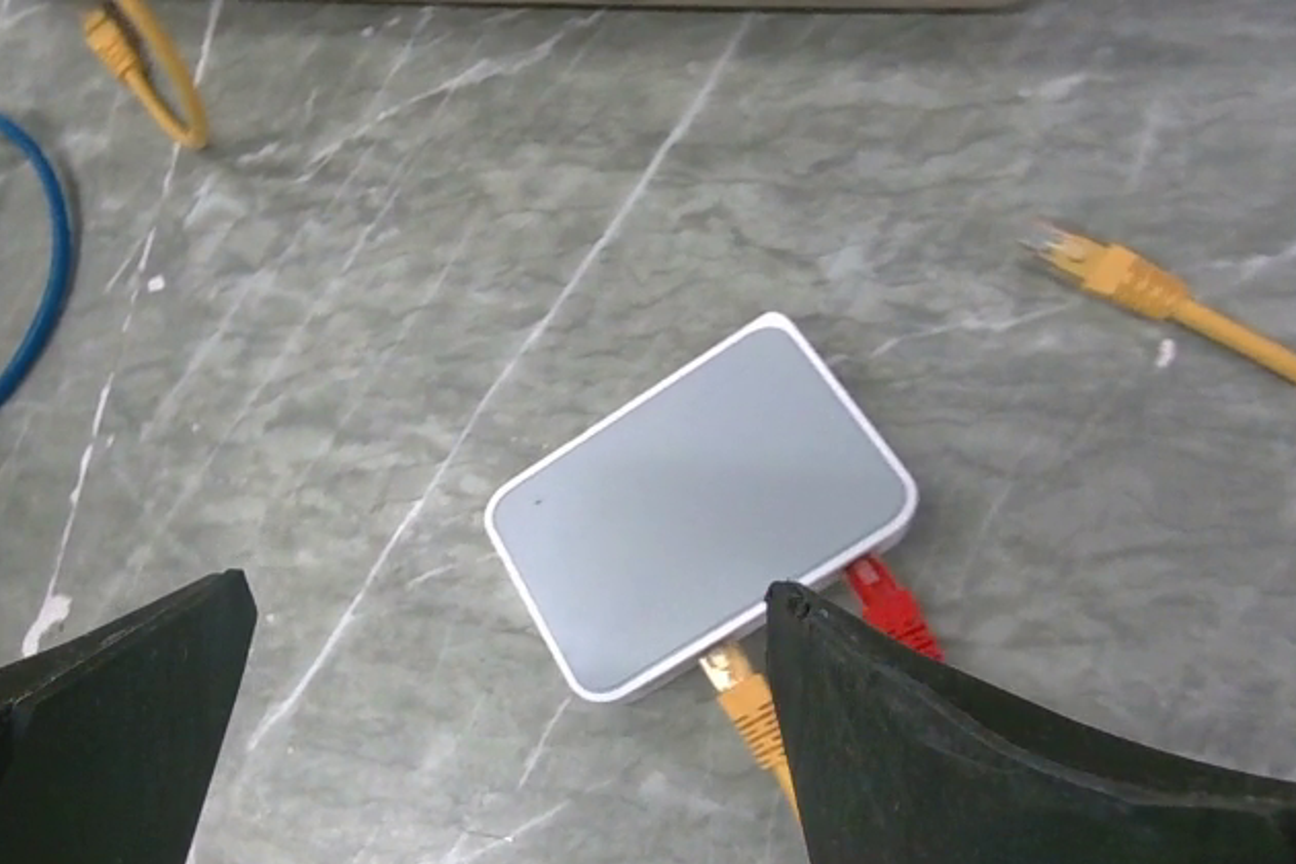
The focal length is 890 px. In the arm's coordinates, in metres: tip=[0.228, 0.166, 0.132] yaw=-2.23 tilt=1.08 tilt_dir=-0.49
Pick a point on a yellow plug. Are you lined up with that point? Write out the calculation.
Yellow plug: pixel (744, 692)
Going straight down, the gripper lands at: (619, 621)
Error right in the picture: about 0.031 m
Error up in the picture: about -0.019 m
Picture right, in the arm's axes = (cos(yaw), sin(yaw)) = (cos(-2.23), sin(-2.23)) = (-0.612, -0.790)
Picture up, in the arm's axes = (-sin(yaw), cos(yaw)) = (0.790, -0.612)
Move = error right * picture right + error up * picture up = 0.031 * (-0.612, -0.790) + (-0.019) * (0.790, -0.612) = (-0.034, -0.013) m
New position = tip + move = (0.228, 0.166) + (-0.034, -0.013) = (0.194, 0.153) m
Distance to move = sqrt((-0.034)^2 + (-0.013)^2) = 0.036 m
Lined up (within 0.02 m)? 0.036 >= 0.02, so no
